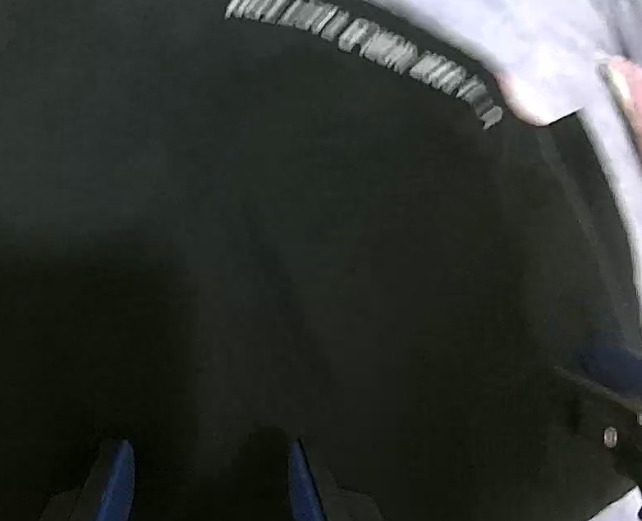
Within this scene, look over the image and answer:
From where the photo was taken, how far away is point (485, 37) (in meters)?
0.480

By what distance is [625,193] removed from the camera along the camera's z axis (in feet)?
1.796

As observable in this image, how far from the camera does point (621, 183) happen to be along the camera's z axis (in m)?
0.552

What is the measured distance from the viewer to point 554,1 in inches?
25.59

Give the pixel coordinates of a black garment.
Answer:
(194, 267)

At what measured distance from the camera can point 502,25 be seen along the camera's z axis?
1.695 ft

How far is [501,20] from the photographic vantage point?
20.53 inches

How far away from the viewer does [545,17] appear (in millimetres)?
609
